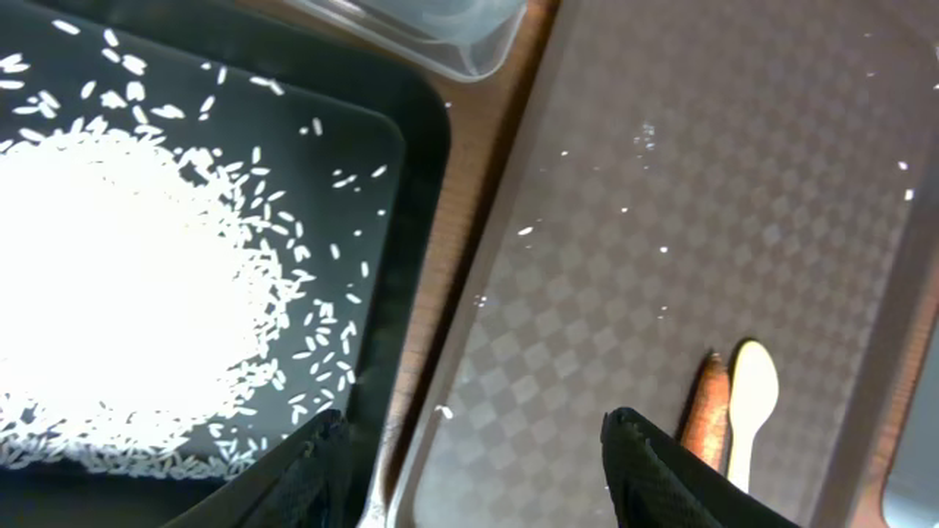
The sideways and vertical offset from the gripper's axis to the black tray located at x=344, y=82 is 5.0 centimetres to the left and 5.4 centimetres up.
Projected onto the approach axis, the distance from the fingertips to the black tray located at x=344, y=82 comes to 12.9 centimetres.
